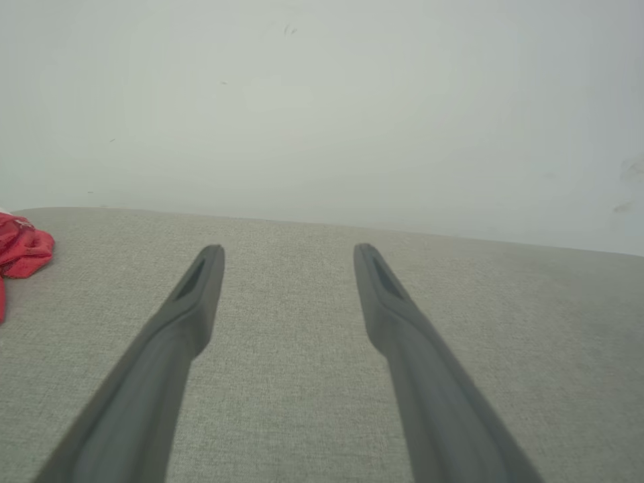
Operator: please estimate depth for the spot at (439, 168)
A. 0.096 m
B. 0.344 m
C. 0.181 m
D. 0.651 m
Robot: D.
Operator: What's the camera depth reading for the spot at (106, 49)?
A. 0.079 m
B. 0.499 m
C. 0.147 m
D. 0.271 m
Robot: B.
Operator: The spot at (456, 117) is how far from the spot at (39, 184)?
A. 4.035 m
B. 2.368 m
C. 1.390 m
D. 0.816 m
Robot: D.
